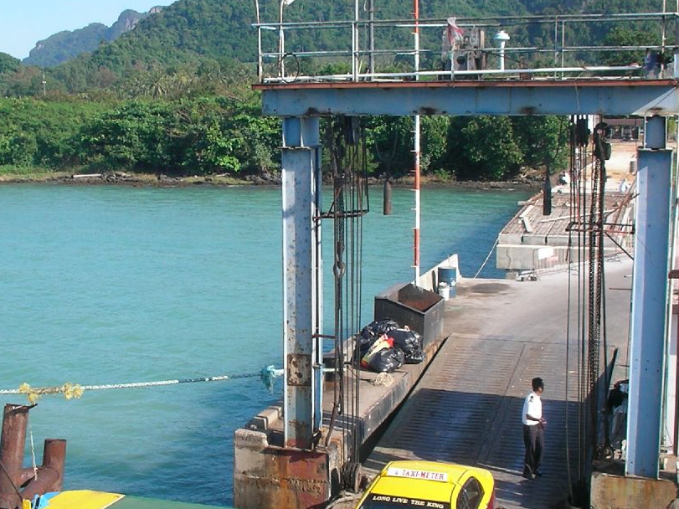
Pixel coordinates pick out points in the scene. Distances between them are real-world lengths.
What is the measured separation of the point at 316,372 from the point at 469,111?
3.70 m

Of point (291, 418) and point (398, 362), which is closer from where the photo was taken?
point (291, 418)

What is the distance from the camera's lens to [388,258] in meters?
42.4

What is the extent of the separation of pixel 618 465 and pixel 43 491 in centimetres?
810

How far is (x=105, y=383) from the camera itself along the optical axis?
965 inches

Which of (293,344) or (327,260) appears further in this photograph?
(327,260)

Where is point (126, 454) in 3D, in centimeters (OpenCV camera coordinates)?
(-423, 396, 1991)

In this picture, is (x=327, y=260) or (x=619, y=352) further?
(x=327, y=260)

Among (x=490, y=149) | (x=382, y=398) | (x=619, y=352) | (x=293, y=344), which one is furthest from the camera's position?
(x=490, y=149)

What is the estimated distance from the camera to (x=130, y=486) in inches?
713

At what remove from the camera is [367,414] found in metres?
15.1

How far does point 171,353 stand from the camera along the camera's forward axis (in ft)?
90.4

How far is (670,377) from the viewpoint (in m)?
12.9

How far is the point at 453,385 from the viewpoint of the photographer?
59.1 feet

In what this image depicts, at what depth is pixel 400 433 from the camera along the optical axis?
15.5m

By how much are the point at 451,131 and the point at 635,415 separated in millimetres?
62441

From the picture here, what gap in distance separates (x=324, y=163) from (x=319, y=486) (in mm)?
36320

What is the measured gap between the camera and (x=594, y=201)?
15182 millimetres

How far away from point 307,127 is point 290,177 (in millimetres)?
644

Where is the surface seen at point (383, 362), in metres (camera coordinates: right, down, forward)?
(0.75, 1.86, 17.66)

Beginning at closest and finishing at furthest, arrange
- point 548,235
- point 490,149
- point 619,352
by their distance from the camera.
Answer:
point 619,352 < point 548,235 < point 490,149

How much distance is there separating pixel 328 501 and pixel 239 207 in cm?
4951

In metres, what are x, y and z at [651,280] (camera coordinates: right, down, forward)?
(3.42, 0.30, 11.45)
